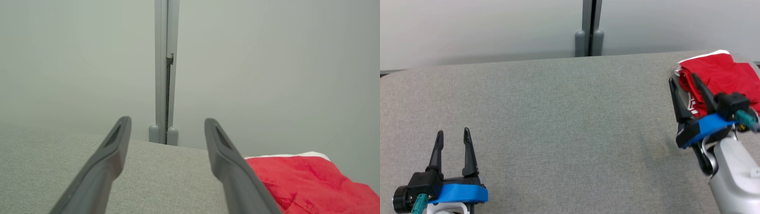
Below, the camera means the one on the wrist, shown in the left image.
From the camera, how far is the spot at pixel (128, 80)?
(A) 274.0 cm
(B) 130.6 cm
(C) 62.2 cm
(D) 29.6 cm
(C)
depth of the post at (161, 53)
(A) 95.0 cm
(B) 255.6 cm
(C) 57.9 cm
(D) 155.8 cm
(C)
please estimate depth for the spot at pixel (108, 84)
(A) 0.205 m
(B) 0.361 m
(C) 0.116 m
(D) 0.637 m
(D)
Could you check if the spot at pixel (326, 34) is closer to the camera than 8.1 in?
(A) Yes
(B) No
(B)
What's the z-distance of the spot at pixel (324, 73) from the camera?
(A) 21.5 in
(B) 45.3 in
(A)
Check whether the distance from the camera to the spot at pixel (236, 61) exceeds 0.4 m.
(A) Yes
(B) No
(A)
